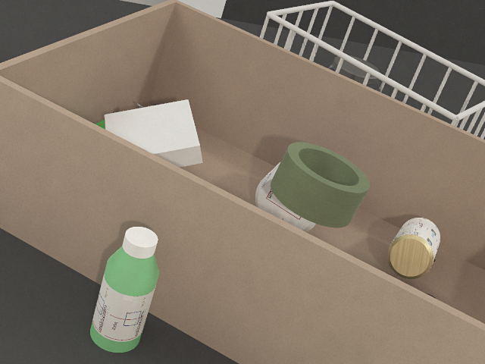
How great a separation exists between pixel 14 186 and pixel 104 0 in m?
0.760

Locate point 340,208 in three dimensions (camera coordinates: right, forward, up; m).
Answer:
(0.108, 0.854, -0.030)

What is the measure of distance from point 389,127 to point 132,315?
476 millimetres

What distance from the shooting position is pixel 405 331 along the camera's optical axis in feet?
2.253

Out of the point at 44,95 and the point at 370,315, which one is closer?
the point at 370,315

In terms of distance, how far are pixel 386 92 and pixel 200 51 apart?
524 millimetres

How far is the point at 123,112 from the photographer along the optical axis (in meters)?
0.948

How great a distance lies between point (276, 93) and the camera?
1.089m

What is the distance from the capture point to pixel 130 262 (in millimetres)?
702

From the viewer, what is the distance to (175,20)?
3.645 feet

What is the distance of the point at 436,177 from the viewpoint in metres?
1.038

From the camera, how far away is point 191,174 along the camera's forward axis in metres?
0.728

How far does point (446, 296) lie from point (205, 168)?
0.361 m

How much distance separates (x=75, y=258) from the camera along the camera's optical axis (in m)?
0.823

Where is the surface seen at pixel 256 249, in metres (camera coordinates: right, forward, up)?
(0.013, 0.720, -0.063)

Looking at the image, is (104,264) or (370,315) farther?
(104,264)

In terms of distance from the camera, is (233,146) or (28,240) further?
(233,146)

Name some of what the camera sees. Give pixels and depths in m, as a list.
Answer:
- box (160, 131): 0.904 m
- can (414, 248): 0.899 m
